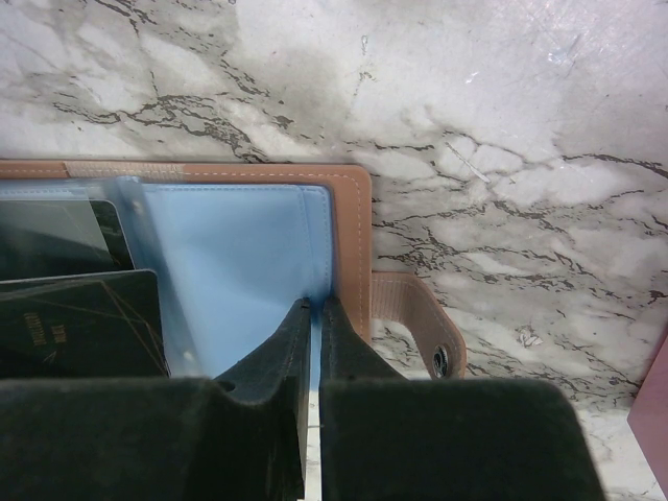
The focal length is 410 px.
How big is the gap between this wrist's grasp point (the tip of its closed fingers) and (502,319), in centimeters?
6.7

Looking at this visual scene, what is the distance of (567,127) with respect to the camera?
0.111 metres

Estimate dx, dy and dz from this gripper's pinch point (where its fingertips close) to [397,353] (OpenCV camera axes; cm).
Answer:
(3.0, 2.1, 1.8)

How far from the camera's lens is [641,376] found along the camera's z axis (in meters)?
0.157

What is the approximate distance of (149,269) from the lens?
14.3 centimetres

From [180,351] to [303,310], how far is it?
66mm

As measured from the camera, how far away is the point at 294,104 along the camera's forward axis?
0.383 ft

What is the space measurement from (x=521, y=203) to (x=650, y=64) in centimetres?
4.5

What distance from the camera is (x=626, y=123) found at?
0.108m

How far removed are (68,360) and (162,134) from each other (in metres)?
0.091

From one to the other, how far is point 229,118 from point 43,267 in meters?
0.087

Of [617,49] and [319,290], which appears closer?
[617,49]

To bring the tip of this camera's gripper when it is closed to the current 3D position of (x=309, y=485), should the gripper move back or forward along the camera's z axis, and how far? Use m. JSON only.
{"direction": "forward", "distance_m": 0.087}

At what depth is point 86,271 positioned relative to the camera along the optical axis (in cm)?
14.3

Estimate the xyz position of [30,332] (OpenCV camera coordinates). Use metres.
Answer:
(-0.105, 0.027, 0.138)

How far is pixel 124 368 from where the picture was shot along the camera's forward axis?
0.159 metres

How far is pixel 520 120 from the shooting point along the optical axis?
0.111 metres

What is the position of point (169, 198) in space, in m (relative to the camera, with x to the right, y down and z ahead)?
(-0.053, -0.017, 0.129)

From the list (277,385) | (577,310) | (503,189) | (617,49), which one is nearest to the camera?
(277,385)

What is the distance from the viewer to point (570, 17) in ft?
0.318

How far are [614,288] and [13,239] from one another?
8.05 inches

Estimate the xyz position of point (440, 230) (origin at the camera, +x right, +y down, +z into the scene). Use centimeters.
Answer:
(3.4, -0.8, 13.3)

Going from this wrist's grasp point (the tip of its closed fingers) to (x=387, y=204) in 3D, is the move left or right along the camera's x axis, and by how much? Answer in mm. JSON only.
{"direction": "right", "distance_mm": 22}

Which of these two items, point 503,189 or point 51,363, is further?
point 51,363

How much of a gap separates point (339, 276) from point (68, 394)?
11.0 cm

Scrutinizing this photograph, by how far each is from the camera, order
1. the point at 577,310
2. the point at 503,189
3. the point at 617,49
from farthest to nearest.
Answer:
the point at 577,310, the point at 503,189, the point at 617,49
